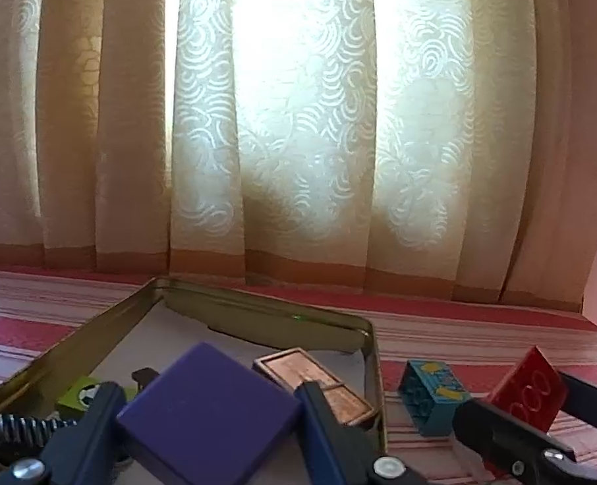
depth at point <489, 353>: 0.426 m
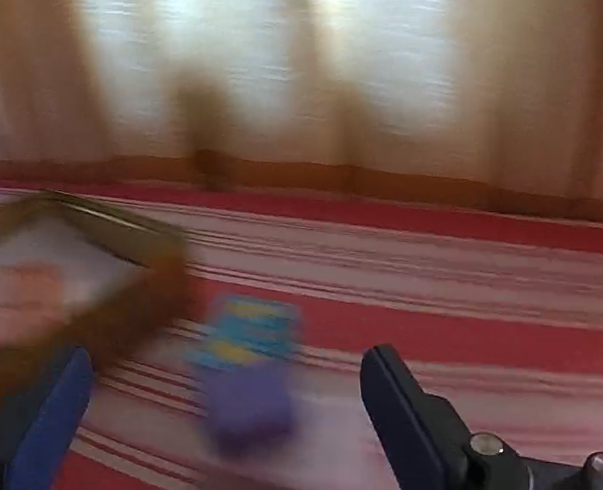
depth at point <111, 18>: 0.386 m
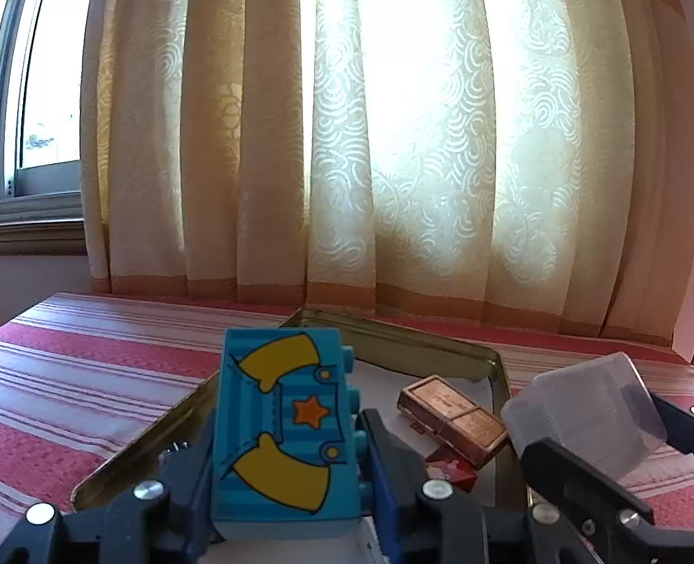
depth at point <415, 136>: 0.459 m
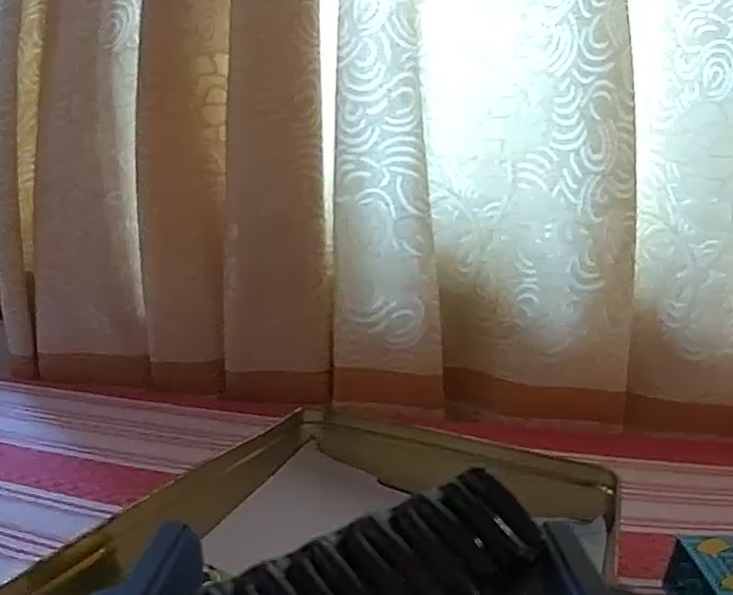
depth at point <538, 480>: 0.323 m
